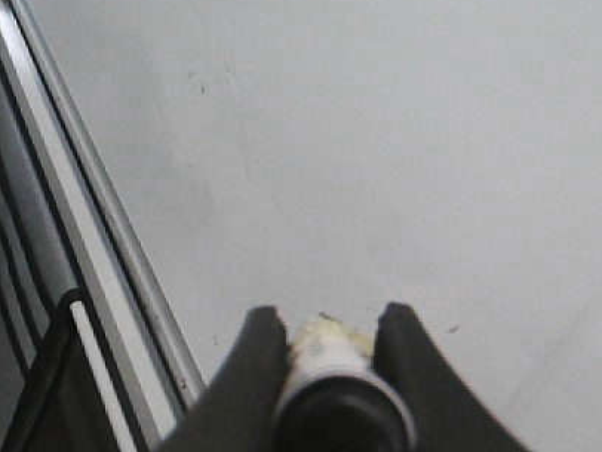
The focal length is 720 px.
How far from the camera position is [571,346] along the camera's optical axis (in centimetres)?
23.8

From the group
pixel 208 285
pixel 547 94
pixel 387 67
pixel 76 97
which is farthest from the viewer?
pixel 76 97

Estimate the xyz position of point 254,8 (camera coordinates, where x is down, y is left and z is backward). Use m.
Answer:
(-0.114, 0.025, -0.374)

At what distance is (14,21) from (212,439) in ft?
2.360

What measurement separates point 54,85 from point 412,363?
55.7 cm

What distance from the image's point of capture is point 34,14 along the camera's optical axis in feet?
2.115

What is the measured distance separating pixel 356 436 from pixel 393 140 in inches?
9.03

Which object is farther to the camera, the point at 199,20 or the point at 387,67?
the point at 199,20

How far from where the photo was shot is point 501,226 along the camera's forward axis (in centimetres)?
25.7

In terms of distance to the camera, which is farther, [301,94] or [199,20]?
[199,20]

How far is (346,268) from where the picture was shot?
32.3cm

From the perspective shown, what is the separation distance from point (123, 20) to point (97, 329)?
222 millimetres

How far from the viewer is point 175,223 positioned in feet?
1.445

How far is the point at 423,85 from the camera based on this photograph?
28.4 centimetres

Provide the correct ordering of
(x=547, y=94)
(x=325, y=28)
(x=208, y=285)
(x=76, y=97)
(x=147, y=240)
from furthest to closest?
(x=76, y=97) → (x=147, y=240) → (x=208, y=285) → (x=325, y=28) → (x=547, y=94)

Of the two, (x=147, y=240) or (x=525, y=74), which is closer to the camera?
(x=525, y=74)

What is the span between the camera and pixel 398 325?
104 millimetres

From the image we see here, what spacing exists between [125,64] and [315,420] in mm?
452

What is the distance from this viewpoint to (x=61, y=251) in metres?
0.589

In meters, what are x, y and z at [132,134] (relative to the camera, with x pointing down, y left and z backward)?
(-0.061, 0.111, -0.485)

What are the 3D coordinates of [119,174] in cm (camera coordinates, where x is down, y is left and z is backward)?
(-3.6, 12.4, -50.2)

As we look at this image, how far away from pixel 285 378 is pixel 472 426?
0.024m

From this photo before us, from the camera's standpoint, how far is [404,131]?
29.3 centimetres
